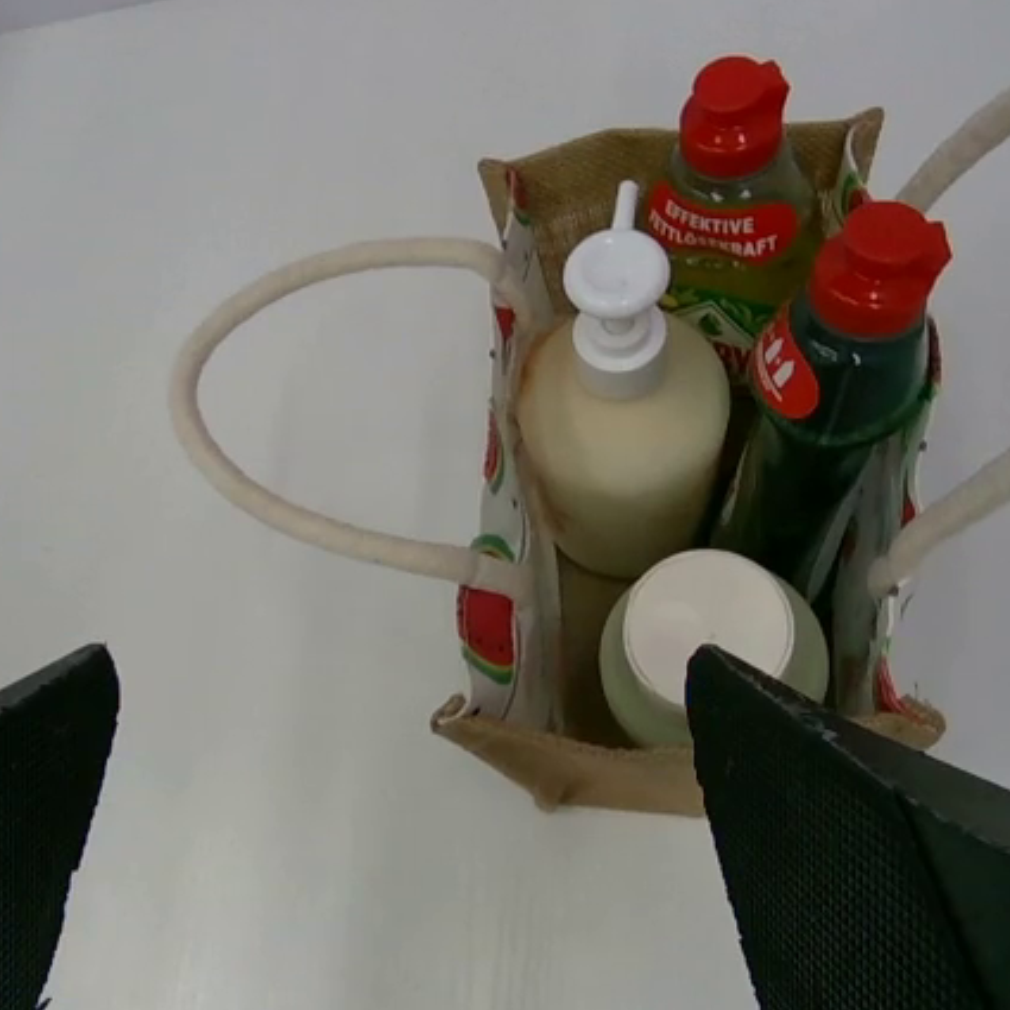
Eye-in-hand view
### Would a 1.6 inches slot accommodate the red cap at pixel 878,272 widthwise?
Yes.

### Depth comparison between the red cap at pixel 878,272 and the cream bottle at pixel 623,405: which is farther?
cream bottle

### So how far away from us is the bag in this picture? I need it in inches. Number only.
13.8

